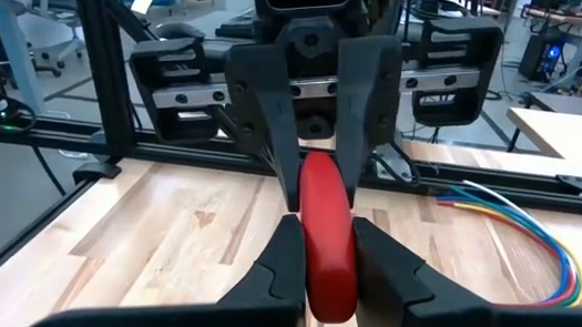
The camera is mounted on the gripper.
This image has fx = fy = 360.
From this vantage point, how far off is point (59, 7), in centimetres?
349.2cm
I want to know how far point (49, 59) is from the camera. [centimetres]
339.2cm
How far does the camera sit from point (383, 135), in centimetres?
18.8cm
Which of point (231, 151) and point (434, 249) is at the front, depth-wise?
Point (434, 249)
For this photo, is point (564, 263) or point (319, 108) closer to the camera?
Point (319, 108)
Please give distance of point (434, 249) from point (59, 7). [centimetres]
420.8cm
